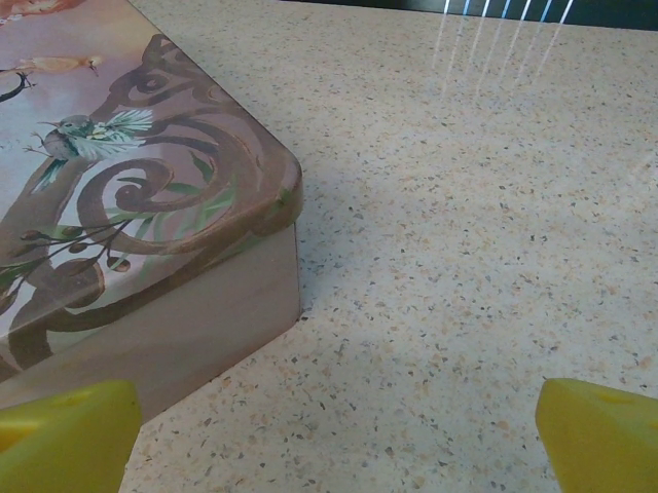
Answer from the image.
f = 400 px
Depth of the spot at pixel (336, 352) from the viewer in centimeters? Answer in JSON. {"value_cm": 17.5}
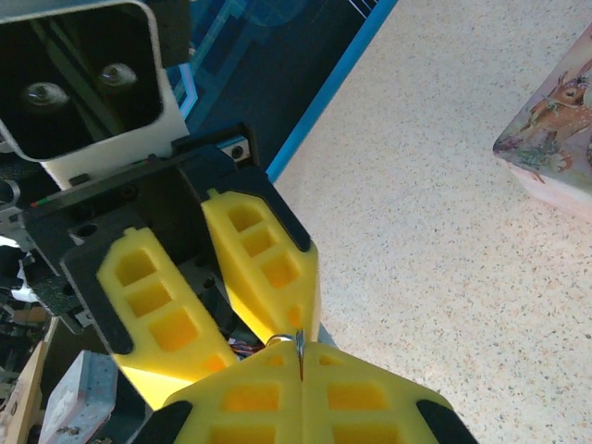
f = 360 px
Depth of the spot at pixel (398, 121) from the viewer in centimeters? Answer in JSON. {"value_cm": 54.9}
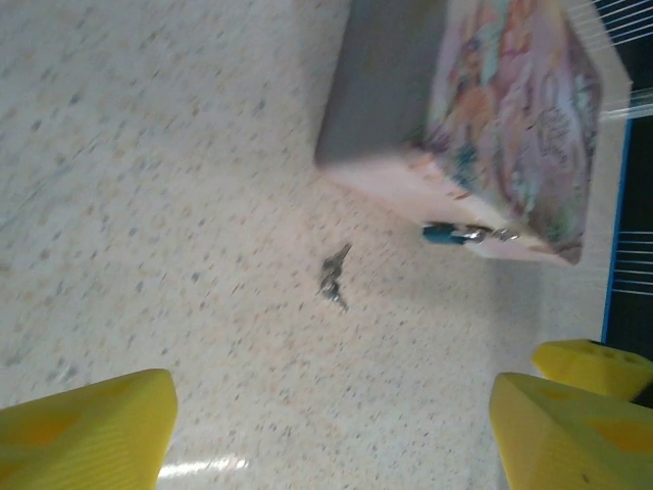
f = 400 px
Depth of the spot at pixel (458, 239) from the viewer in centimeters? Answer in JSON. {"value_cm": 29.7}
